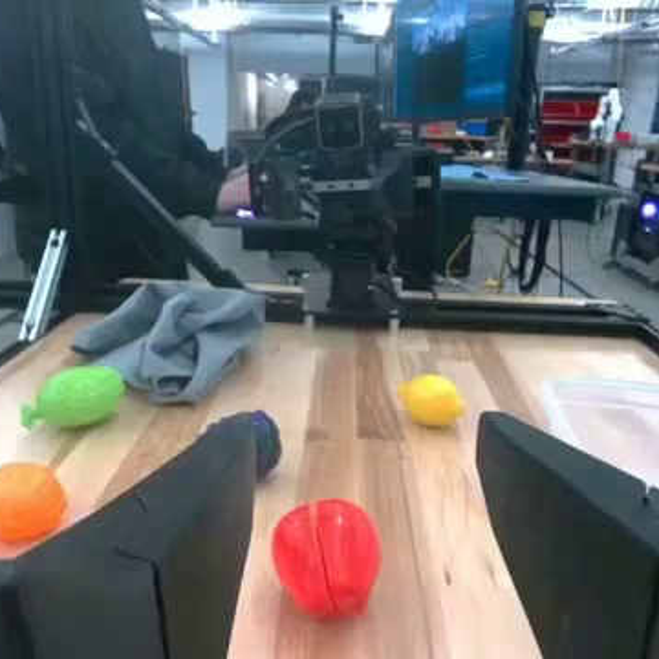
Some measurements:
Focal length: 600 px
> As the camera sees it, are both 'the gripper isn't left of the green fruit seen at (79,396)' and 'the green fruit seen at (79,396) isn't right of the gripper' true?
yes
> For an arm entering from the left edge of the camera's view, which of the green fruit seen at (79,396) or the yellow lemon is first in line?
the green fruit
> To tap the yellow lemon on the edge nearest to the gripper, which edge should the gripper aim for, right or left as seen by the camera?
left
